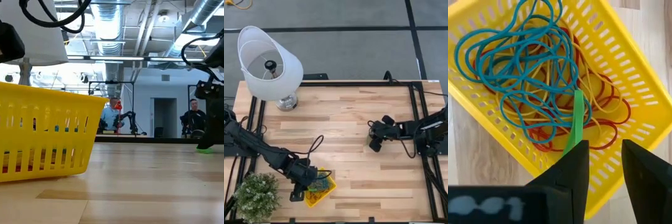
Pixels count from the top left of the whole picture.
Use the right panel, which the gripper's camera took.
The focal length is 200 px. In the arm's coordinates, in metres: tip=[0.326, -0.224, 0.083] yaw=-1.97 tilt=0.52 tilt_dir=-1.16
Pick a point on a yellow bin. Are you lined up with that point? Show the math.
Yellow bin: at (650, 99)
Where the gripper would land: (570, 137)
Error right in the image: about 0.059 m
Error up in the image: about 0.032 m
Image right, in the arm's axes = (cos(yaw), sin(yaw)) = (cos(-1.97), sin(-1.97)) = (-0.389, -0.921)
Image up, in the arm's axes = (-sin(yaw), cos(yaw)) = (0.921, -0.389)
Move = error right * image right + error up * image up = 0.059 * (-0.389, -0.921) + 0.032 * (0.921, -0.389) = (0.007, -0.067) m
Target = tip + move = (0.326, -0.224) + (0.007, -0.067) = (0.333, -0.291) m
Distance to move = sqrt(0.007^2 + (-0.067)^2) = 0.067 m
Lined up (within 0.02 m)? 0.067 >= 0.02, so no
